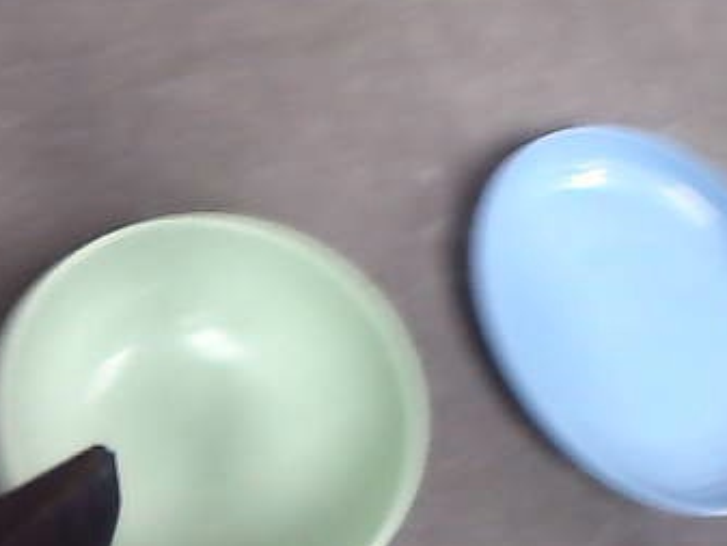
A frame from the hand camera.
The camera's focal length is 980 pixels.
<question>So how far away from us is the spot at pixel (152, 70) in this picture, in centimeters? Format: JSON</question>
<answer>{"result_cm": 44}</answer>
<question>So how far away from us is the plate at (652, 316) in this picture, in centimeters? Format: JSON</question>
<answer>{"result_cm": 47}</answer>
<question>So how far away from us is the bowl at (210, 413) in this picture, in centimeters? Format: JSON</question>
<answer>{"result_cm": 38}</answer>
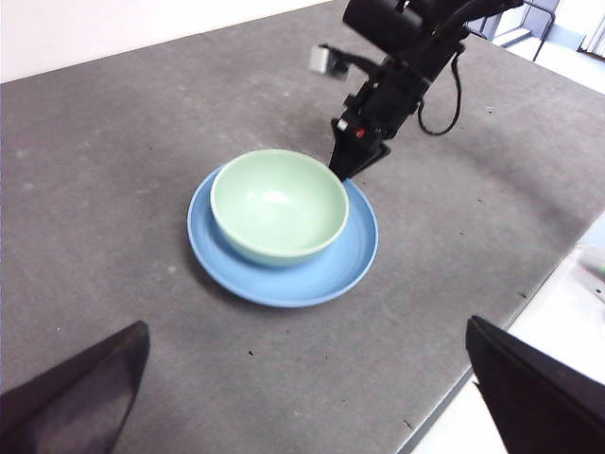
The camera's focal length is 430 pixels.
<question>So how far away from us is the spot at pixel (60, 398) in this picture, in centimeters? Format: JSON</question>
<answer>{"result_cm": 8}</answer>
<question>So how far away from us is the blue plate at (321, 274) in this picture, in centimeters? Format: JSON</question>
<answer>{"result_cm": 47}</answer>
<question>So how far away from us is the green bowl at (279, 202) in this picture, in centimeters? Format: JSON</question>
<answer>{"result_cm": 51}</answer>
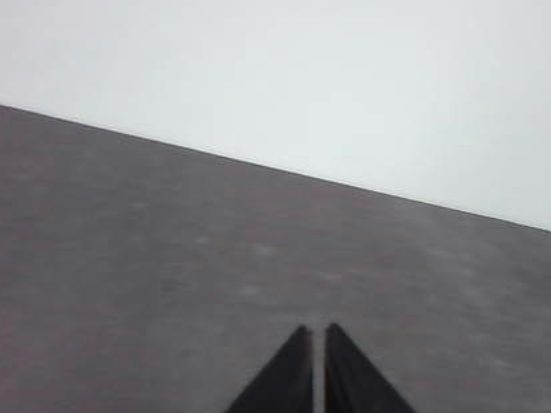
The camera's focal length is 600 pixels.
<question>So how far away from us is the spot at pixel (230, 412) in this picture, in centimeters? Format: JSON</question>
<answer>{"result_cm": 9}</answer>
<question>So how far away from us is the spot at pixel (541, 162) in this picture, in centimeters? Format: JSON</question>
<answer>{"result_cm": 86}</answer>
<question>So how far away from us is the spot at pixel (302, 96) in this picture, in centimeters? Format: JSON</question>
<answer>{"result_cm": 77}</answer>
